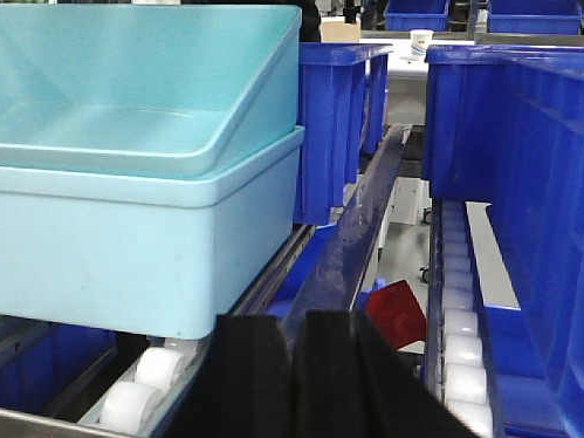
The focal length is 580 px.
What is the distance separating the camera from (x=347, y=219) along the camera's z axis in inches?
21.36

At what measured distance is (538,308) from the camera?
1.228 feet

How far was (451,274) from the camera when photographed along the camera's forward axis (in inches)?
19.61

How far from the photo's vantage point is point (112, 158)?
0.322 meters

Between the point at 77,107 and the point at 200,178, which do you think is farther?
the point at 77,107

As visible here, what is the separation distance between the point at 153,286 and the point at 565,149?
0.251 meters

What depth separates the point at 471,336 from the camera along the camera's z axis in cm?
39.9

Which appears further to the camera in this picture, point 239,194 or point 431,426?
point 239,194

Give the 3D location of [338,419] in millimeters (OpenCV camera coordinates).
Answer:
(7, 29, 85)

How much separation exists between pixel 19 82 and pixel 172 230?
327mm

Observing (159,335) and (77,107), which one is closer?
(159,335)

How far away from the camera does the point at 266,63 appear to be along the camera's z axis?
395 mm

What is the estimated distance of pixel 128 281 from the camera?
0.349 metres

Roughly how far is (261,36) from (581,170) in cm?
30.1

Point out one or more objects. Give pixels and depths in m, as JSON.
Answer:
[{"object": "outer bin", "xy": [111, 245], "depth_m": 0.341}, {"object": "inner bin", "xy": [111, 93], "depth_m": 0.555}, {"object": "roller track", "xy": [141, 385], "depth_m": 0.331}, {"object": "bins", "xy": [550, 187], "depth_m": 0.357}]

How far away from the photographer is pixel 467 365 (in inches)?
14.32

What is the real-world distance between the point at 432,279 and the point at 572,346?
0.226 meters

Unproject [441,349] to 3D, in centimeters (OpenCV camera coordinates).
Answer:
(10.0, 8.7, 39.2)
